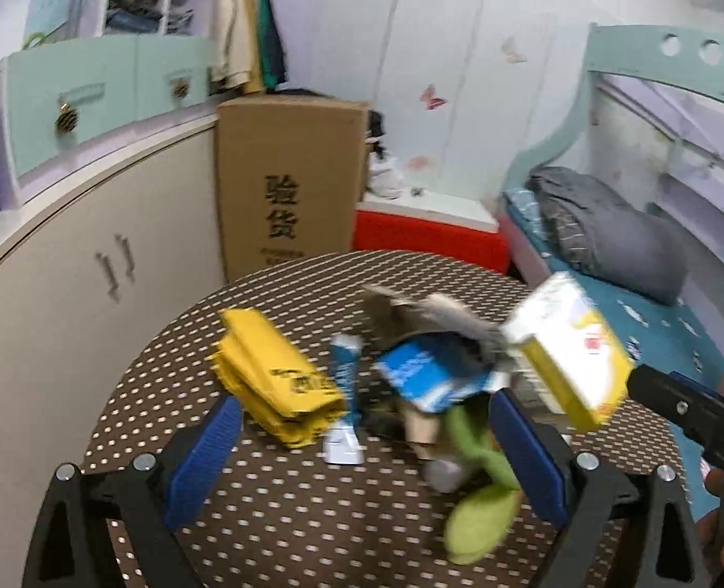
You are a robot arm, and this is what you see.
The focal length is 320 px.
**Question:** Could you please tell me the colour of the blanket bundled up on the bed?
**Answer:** Dark grey

**Question:** Which is nearer to the camera, would you say: the blue-and-white wrapper at (346, 374) or the red bench at (429, 233)?
**Answer:** the blue-and-white wrapper

**Question:** What is the distance between the camera and the spot at (481, 509)?
**Answer:** 14.8 cm

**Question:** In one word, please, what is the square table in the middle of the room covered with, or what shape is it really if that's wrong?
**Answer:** Round

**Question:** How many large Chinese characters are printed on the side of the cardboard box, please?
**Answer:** There are two large Chinese characters on the box.

